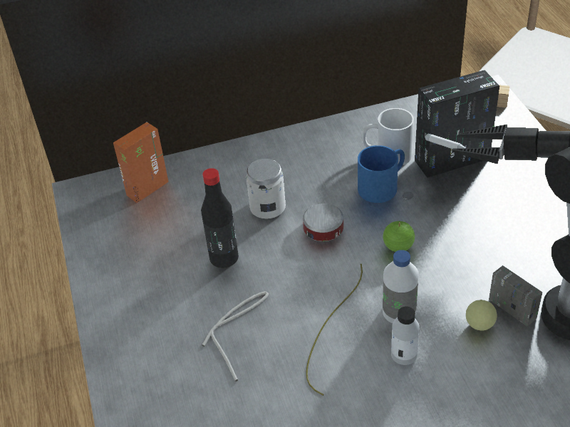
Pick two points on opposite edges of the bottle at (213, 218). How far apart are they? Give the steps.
True span ~ 5.9 cm
Endpoints: (202, 220), (232, 215)
Apparent span = sqrt((232 - 202)**2 + (220 - 215)**2) = 30 px
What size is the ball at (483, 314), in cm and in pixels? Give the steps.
True span ~ 5.6 cm
Endpoints: (465, 314), (496, 314)
Apparent span = 496 - 465 = 31 px
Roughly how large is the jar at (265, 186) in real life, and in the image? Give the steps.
True span ~ 12.8 cm
Endpoints: (263, 158), (268, 218)
Apparent span = sqrt((268 - 263)**2 + (218 - 158)**2) = 60 px
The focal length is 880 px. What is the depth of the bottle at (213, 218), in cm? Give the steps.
Distance = focal length * true span / apparent span = 880 * 5.9 / 30 = 173.1 cm
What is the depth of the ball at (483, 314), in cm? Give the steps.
Distance = focal length * true span / apparent span = 880 * 5.6 / 31 = 159.0 cm
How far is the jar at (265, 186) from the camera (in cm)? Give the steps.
Distance = focal length * true span / apparent span = 880 * 12.8 / 60 = 187.7 cm
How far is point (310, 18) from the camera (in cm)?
218.4
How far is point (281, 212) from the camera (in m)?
1.885
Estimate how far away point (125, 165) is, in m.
1.877
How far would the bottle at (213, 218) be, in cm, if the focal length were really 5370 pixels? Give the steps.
Distance = focal length * true span / apparent span = 5370 * 5.9 / 30 = 1056.1 cm
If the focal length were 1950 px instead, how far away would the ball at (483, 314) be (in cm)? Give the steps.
Distance = focal length * true span / apparent span = 1950 * 5.6 / 31 = 352.3 cm
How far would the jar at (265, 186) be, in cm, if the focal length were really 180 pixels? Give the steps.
Distance = focal length * true span / apparent span = 180 * 12.8 / 60 = 38.4 cm
